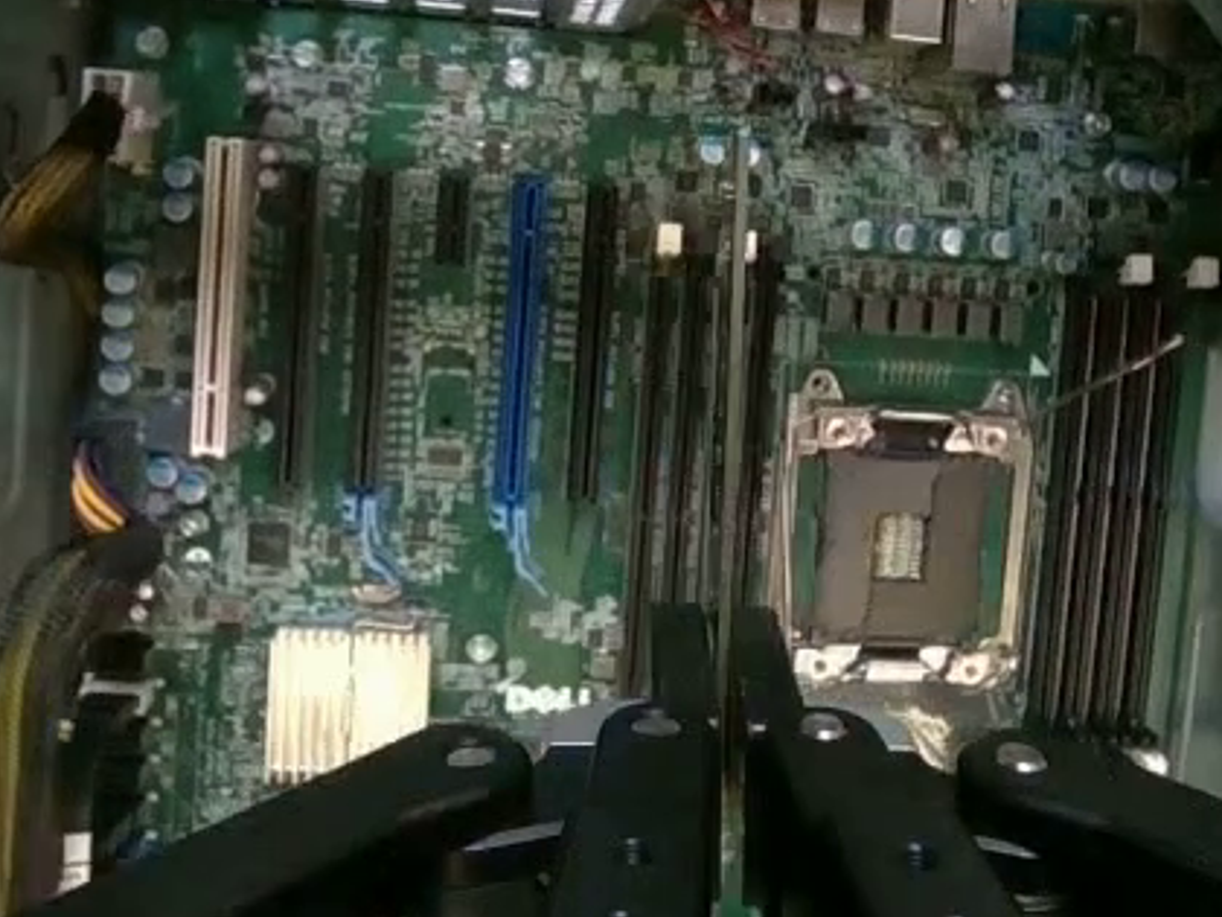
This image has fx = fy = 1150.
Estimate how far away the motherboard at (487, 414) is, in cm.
32.8
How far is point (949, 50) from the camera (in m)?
0.30
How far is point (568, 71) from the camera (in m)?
0.32
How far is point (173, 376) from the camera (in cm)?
31.6
